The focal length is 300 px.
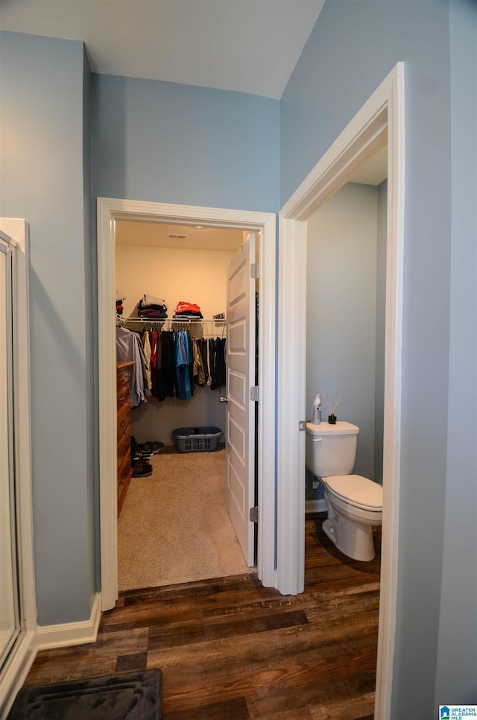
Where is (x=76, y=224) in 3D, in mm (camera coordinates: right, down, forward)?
(-729, -608, 1368)

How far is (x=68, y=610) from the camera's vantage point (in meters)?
1.40

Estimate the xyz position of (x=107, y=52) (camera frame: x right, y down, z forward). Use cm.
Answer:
(-61, -143, 141)

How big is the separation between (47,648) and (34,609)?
0.60ft

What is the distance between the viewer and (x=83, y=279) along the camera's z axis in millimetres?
1378

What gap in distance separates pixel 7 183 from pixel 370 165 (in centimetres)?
223

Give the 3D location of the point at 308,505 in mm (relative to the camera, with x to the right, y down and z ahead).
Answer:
(570, 1193, 2490)

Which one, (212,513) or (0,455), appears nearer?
(0,455)

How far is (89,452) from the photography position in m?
1.47

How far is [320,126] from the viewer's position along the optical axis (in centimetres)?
125

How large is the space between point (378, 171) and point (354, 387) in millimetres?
1656

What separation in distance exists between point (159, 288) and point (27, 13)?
2943mm

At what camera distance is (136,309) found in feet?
13.3

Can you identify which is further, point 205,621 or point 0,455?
point 205,621

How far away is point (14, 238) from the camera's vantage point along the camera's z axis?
4.26 ft

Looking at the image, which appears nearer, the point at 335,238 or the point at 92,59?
the point at 92,59

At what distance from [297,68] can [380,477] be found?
2748 millimetres

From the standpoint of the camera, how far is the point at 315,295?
241 centimetres

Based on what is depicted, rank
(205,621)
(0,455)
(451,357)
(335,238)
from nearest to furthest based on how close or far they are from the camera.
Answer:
(451,357), (0,455), (205,621), (335,238)

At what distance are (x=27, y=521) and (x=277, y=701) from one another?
49.0 inches

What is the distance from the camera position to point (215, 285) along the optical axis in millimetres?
4309

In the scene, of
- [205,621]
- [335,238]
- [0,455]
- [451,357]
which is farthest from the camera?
[335,238]

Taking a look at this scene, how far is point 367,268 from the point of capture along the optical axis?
2506 mm
